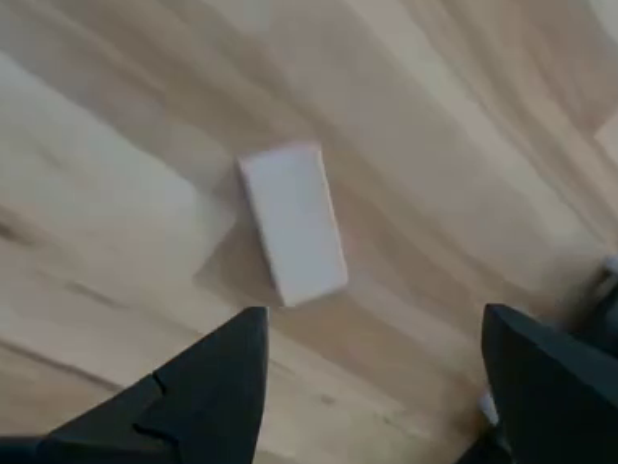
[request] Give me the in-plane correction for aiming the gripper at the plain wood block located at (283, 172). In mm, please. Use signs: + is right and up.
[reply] (-29, +8)
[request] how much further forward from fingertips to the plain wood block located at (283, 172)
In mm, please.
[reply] 100
